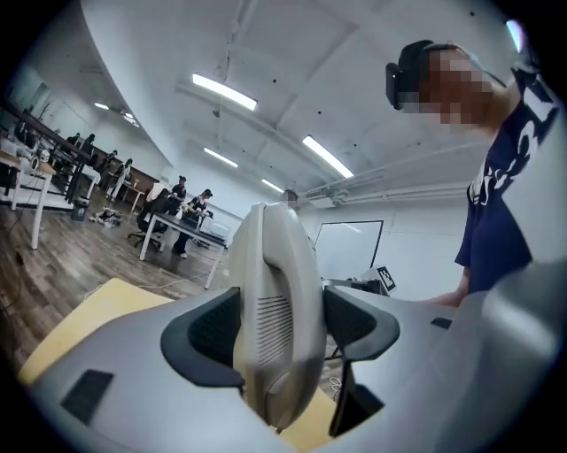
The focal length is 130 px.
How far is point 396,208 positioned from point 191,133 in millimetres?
6868

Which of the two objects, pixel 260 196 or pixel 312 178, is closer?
pixel 312 178

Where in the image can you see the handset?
(274,301)

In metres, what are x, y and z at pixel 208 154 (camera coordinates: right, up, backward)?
(-3.190, 3.024, -4.885)

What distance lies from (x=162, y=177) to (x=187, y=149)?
1630mm

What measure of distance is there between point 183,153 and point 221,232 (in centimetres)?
537.0

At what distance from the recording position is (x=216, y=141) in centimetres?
422.9

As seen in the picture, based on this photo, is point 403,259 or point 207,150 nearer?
point 403,259

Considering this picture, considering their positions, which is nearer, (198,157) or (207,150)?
(207,150)

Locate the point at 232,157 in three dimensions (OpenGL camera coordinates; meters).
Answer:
(-1.910, 2.528, -4.537)

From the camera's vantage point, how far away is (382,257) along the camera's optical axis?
261.4cm

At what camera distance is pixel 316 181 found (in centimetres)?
479.3

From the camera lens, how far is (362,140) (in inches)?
100.52

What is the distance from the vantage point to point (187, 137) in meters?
4.187

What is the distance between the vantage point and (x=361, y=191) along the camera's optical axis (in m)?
3.809

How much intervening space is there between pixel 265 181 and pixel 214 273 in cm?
394.1

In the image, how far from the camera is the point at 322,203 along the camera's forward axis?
15.706 ft

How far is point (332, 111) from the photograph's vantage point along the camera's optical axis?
219.3 cm
